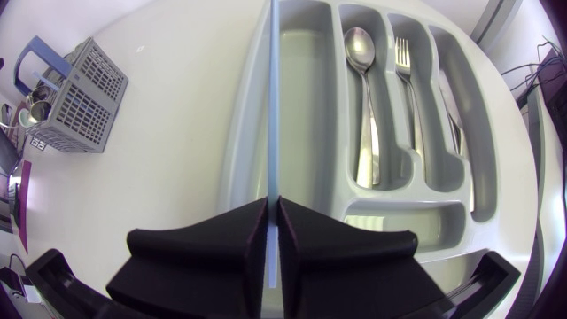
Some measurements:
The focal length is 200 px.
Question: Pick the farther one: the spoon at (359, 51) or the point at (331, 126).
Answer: the spoon at (359, 51)

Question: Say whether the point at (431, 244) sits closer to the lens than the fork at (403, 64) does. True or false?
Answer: true

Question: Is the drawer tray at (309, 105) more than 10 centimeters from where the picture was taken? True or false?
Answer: true

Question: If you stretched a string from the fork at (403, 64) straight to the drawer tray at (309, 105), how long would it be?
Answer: roughly 14.5 centimeters

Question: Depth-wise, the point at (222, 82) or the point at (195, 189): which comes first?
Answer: the point at (195, 189)

